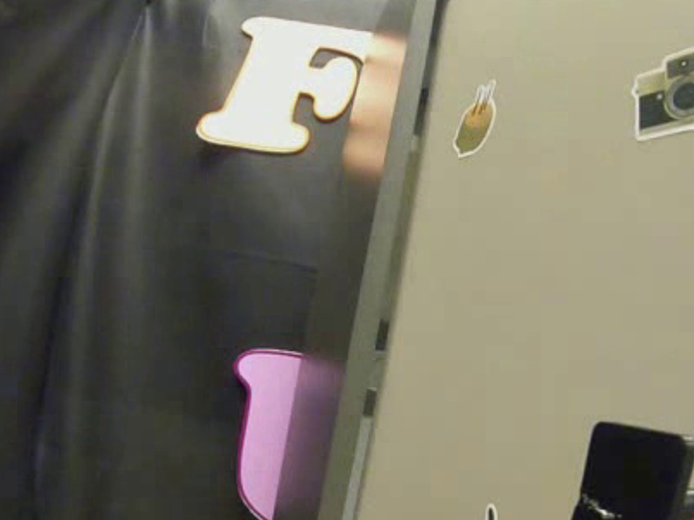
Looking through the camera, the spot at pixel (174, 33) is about 34 in away.
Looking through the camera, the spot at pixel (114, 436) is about 28 in away.
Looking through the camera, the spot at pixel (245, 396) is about 30 in away.
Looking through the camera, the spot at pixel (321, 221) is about 32 in away.
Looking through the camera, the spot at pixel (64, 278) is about 29 in away.
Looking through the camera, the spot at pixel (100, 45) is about 31 in away.
